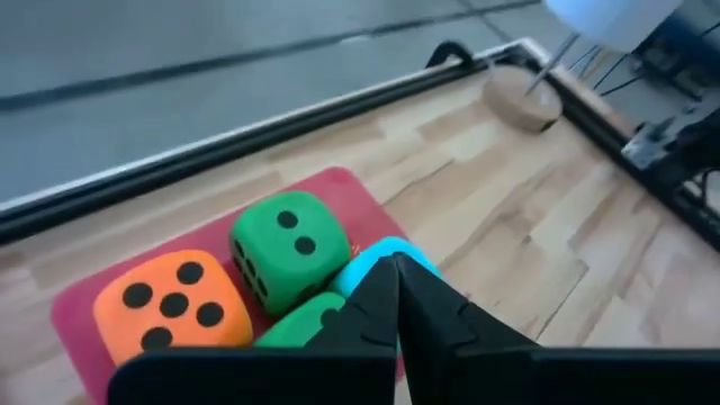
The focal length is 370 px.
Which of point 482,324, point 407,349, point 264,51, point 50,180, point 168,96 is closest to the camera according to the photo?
point 482,324

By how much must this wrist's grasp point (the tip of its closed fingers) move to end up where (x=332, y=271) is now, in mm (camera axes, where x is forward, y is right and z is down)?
(183, -35, 34)

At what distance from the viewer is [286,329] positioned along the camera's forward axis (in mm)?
247

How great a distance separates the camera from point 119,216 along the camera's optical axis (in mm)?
336

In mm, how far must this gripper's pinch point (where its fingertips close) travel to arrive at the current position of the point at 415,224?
337

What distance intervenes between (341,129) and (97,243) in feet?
0.989

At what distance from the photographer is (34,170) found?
1.185 m

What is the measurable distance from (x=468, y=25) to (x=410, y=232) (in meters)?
2.936

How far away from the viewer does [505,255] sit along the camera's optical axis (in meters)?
0.459

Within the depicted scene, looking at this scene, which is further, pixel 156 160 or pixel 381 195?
pixel 381 195

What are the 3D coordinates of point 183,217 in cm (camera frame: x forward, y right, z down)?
(35.5, -17.5, 1.2)

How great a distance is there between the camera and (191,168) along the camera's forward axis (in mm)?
377

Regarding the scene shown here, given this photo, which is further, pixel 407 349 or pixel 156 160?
pixel 156 160

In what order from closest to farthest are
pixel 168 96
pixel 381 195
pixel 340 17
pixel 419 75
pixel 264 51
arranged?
pixel 381 195 → pixel 419 75 → pixel 168 96 → pixel 264 51 → pixel 340 17

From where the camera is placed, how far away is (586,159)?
2.117ft

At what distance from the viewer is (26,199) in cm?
30.7

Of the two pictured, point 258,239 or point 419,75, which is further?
point 419,75

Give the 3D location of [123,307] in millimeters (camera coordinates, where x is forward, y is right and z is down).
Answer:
(225, -149, 63)

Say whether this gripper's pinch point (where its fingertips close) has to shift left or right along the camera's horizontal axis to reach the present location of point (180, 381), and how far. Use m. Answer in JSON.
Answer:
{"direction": "left", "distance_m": 0.028}

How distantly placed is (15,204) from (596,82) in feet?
12.399

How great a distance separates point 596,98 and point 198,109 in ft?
4.841

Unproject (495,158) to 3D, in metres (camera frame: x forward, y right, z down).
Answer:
(0.564, 0.205, -0.074)

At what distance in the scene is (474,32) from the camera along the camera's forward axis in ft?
9.254

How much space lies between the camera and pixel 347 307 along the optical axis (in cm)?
7.3

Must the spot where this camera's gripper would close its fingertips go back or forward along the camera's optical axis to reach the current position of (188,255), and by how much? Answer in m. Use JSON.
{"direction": "forward", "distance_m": 0.144}

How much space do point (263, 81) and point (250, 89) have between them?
0.097 meters
